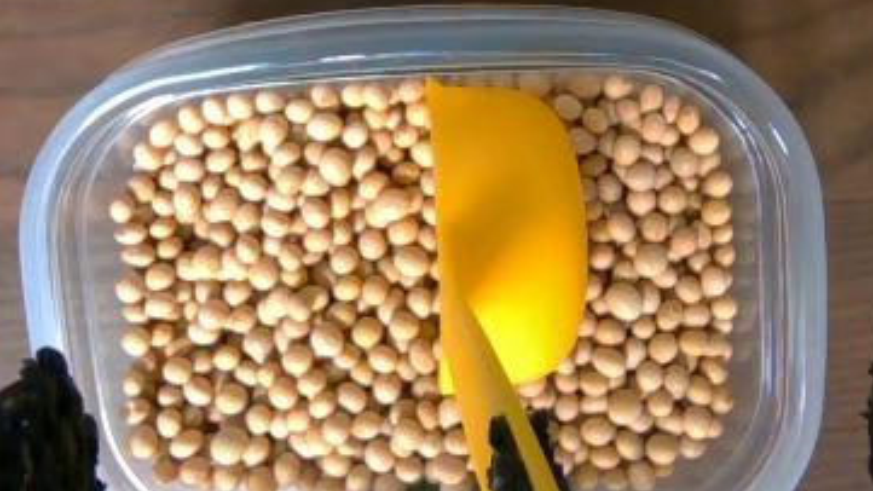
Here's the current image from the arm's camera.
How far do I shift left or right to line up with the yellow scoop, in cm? 1.0 to the right
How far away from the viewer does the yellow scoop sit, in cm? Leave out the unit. 15.0
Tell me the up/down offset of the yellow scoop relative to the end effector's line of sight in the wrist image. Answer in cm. 0.2 up
